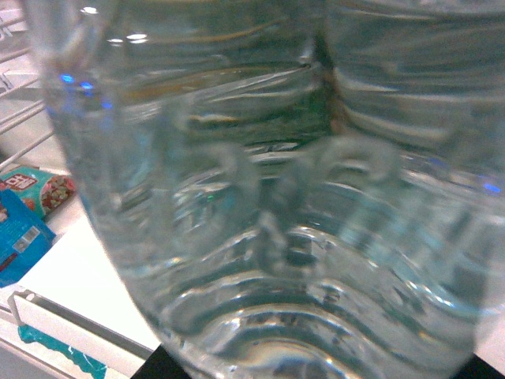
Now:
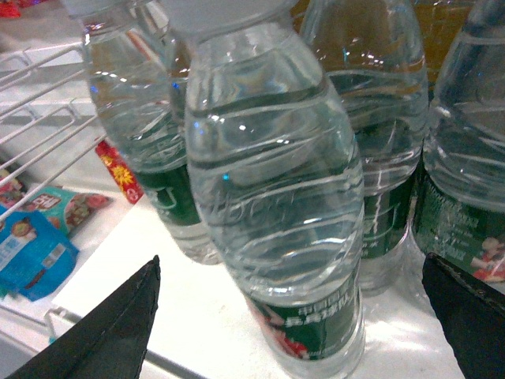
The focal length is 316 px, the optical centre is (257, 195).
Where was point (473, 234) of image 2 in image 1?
out of view
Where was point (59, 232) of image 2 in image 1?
[34, 214]
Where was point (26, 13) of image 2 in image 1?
out of view
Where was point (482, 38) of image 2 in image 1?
out of view
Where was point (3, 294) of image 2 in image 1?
out of view
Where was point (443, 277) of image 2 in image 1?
on the gripper
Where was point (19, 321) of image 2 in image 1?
out of view
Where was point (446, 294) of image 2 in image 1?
on the gripper
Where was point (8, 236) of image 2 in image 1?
out of view
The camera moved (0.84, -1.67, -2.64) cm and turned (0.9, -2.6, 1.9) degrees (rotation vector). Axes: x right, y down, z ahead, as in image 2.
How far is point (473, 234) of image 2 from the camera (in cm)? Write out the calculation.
Same point in image 1: out of view, so can't triangulate
Estimated depth ≈ 14.4 cm
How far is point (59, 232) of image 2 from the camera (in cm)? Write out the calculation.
Same point in image 1: (34, 214)
Lens distortion: small
Without the rotation = (34, 214) rotated by (-0.9, 2.6, -1.9) degrees = (55, 225)
Disparity in y = 225 − 232 = -7 px, too small to triangulate
Estimated depth ≈ 63.1 cm
